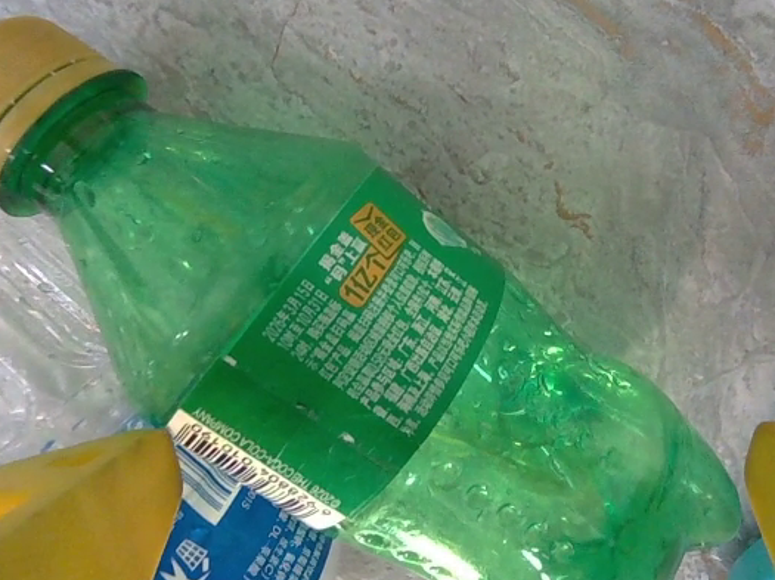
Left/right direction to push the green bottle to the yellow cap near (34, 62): left.
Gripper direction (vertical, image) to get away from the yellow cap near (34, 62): down.
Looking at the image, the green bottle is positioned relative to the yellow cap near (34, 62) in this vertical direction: down.
